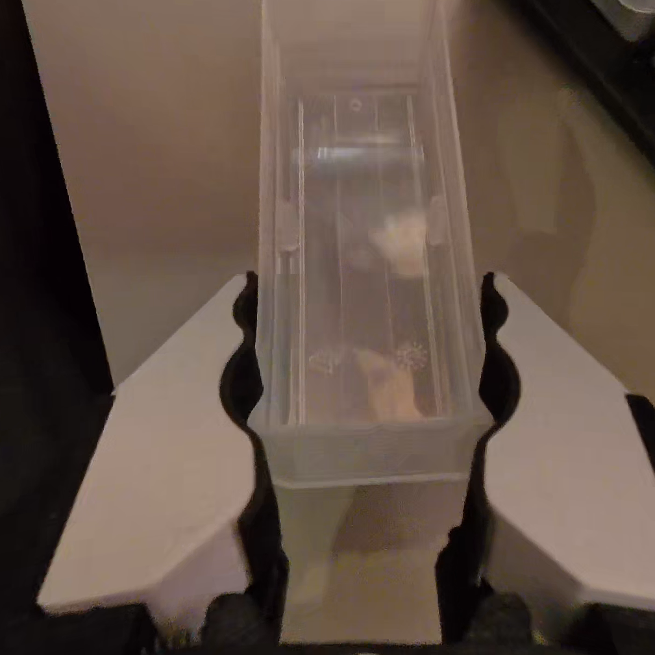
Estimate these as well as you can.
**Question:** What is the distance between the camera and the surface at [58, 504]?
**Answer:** Approximately 7 cm.

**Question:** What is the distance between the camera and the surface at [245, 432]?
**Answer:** Approximately 8 cm.

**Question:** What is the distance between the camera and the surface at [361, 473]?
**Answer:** Approximately 14 cm.

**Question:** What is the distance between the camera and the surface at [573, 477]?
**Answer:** Approximately 7 cm.

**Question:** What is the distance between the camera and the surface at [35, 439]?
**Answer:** Approximately 20 cm.

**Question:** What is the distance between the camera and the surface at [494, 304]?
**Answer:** Approximately 12 cm.

